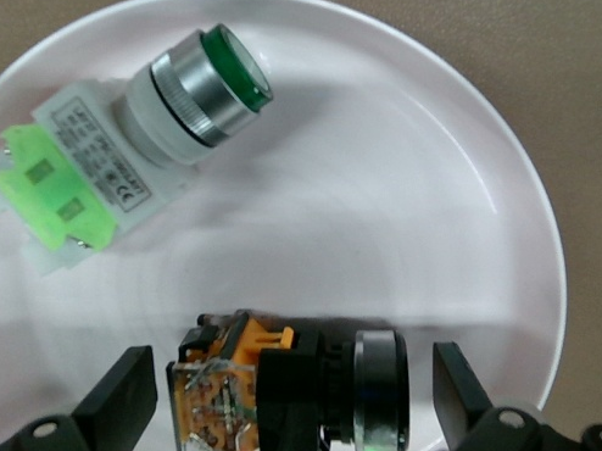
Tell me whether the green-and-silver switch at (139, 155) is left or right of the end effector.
Left, no doubt.

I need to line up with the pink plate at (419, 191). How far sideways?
For the pink plate at (419, 191): 3.9 centimetres to the right.

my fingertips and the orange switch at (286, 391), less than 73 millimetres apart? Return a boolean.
true

